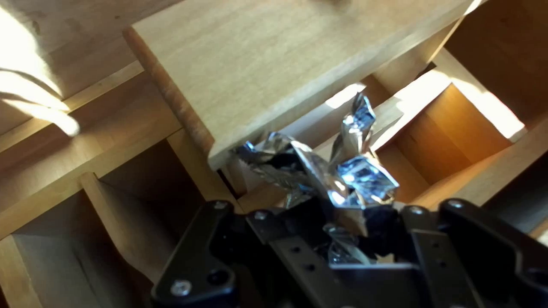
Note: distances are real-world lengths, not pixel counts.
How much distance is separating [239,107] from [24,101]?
312mm

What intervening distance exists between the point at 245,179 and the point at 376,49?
10.7 centimetres

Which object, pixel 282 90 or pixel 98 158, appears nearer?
pixel 282 90

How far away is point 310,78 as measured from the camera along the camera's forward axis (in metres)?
0.144

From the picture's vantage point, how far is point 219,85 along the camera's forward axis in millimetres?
140

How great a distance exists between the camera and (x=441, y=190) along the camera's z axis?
26.9 centimetres

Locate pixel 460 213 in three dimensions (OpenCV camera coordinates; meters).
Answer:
(0.069, 0.021, 0.116)

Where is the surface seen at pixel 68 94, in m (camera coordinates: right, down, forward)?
(-0.232, -0.068, 0.352)

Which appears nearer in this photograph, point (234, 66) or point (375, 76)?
point (234, 66)

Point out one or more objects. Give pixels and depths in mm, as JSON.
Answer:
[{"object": "small wooden drawer", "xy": [274, 81], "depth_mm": 142}]

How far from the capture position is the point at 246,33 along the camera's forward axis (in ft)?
0.497

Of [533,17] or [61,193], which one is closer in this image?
[61,193]

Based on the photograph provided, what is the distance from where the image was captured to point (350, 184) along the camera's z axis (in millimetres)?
134

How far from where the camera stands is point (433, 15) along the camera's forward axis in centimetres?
16.1

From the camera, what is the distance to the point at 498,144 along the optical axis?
9.68 inches

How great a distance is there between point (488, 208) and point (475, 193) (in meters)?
0.016

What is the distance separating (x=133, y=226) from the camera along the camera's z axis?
234 millimetres

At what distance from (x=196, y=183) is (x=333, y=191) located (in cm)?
12.6
